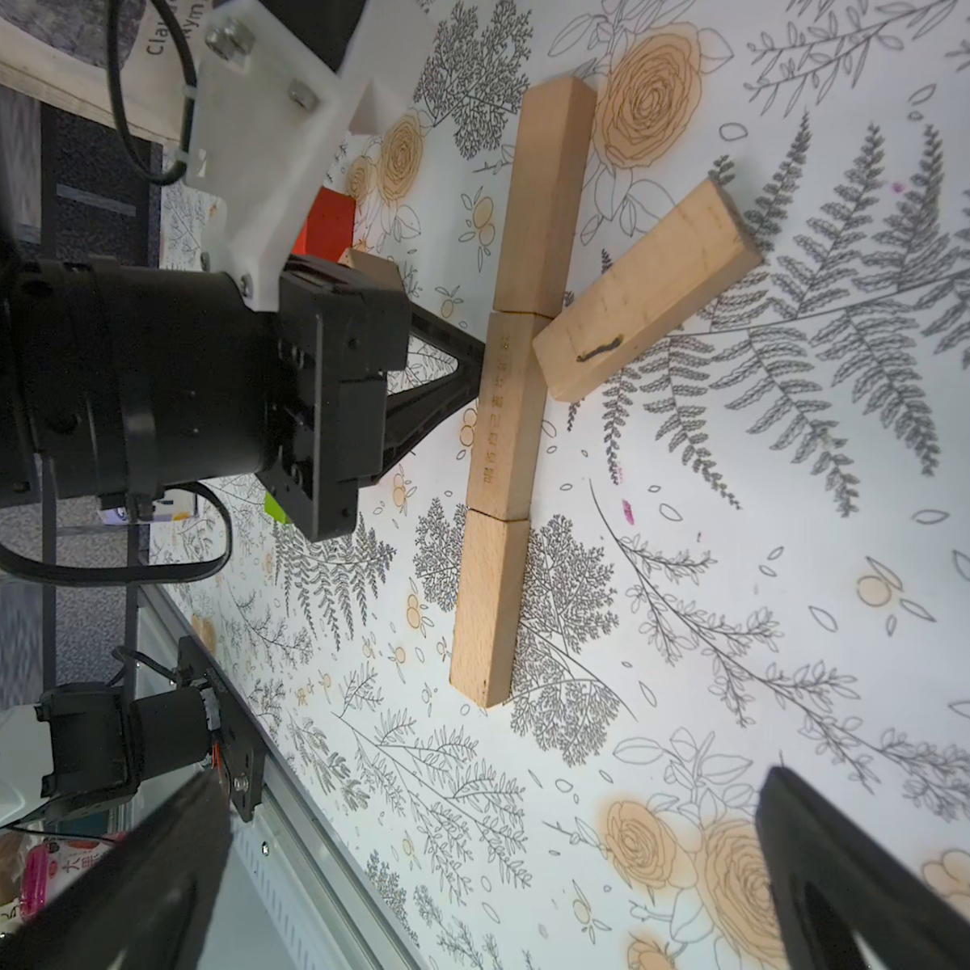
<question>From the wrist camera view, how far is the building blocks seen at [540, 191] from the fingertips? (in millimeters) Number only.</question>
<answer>184</answer>
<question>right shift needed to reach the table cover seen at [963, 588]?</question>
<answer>yes</answer>
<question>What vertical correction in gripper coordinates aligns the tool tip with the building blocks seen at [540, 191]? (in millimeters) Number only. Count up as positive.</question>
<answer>90</answer>
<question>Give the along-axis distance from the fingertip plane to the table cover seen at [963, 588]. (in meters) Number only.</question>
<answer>0.043</answer>
